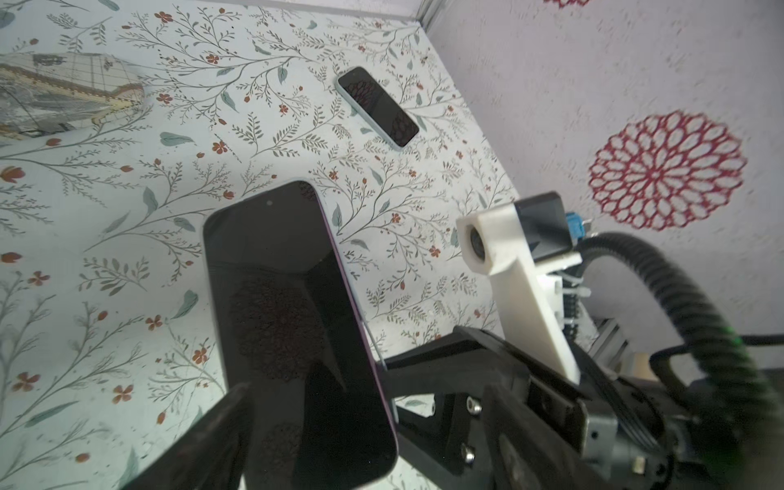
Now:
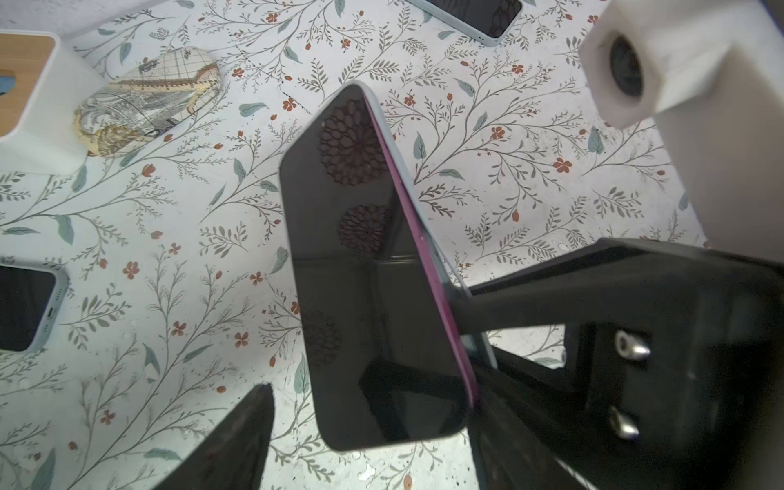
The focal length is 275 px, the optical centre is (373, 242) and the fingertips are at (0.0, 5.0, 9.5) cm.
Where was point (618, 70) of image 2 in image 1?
[474, 242]
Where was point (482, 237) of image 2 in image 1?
[378, 300]
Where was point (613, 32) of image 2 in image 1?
[472, 225]
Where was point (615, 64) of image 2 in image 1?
[472, 239]
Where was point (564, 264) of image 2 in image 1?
[440, 348]
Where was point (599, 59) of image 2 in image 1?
[465, 233]
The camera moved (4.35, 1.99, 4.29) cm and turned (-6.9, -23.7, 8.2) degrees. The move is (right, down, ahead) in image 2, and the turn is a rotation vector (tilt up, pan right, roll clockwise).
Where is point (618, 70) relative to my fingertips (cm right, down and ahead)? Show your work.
Same point in image 1: (474, 242)
Lens distortion: small, but non-square pixels can throw off triangulation
Depth by eye ≈ 8.0 cm
Right of the camera ≈ 7.2 cm
Down from the camera ≈ -4.7 cm
Offset = (right, down, depth) − fingertips = (7.2, -4.7, 8.0) − (0.0, 5.0, 9.5) = (7.2, -9.7, -1.5) cm
Between the fingers? no
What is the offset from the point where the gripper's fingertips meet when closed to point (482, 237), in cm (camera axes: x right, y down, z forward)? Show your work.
Same point in image 1: (378, 300)
Lens distortion: small
Without the rotation = (378, 300) rotated by (6.9, 23.7, -8.2) degrees = (505, 260)
Shift in x = 505 − 482 = 23 px
Pixels from centre = 505 − 373 = 132 px
Depth = (focal length × move right − pixels from centre × move ahead) ÷ shift = (275 × 4.35 − 132 × 4.29) ÷ 23 = (1196.25 − 566.28) ÷ 23 = 629.97 ÷ 23 = 27.4 cm
Right of the camera = (x − centre x) × depth ÷ focal length = (482 − 373) × 27.4 ÷ 275 = 10.9 cm
Down from the camera = (y − centre y) × depth ÷ focal length = (237 − 242) × 27.4 ÷ 275 = -0.5 cm
Offset = (right, down, depth) − fingertips = (10.9, -0.5, 27.4) − (0.0, 5.0, 9.5) = (10.9, -5.5, 17.9) cm
Between the fingers? no
